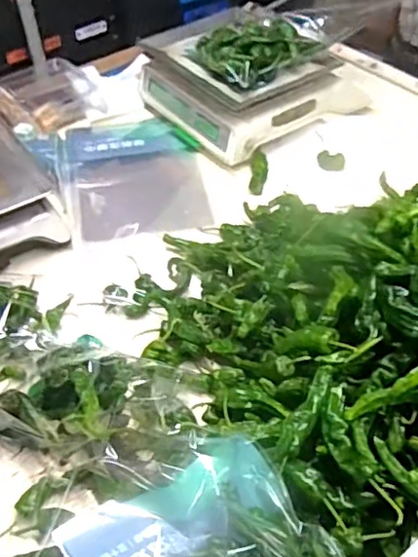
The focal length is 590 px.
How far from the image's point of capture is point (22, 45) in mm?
1328

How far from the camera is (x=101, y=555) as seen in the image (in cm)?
49.2

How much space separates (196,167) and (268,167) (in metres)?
0.14

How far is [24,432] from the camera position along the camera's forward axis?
0.71 meters

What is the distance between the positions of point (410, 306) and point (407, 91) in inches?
34.98

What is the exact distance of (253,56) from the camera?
112.8 centimetres

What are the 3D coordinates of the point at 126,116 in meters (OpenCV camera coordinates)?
(-0.177, -0.328, 1.327)

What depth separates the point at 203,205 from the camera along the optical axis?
3.580ft

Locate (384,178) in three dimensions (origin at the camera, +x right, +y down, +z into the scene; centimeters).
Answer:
(30.6, -16.4, 109.4)

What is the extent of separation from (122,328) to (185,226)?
0.820 feet

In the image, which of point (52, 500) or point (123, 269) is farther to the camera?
point (123, 269)

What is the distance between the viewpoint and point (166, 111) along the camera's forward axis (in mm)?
1282

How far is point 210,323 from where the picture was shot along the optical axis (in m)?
0.84

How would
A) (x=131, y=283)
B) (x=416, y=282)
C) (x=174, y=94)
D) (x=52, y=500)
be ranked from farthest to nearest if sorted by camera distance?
(x=174, y=94), (x=131, y=283), (x=52, y=500), (x=416, y=282)

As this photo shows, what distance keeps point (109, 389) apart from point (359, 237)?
0.35 meters

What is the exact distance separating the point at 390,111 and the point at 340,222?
676 mm

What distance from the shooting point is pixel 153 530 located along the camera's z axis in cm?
52.0

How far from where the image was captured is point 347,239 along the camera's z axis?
0.67 m

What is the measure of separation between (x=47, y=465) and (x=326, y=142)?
0.79m

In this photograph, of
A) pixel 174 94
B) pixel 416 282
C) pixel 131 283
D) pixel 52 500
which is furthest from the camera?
pixel 174 94

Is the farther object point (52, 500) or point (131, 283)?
point (131, 283)

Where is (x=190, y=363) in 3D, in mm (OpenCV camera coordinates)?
(-26, 123, 820)
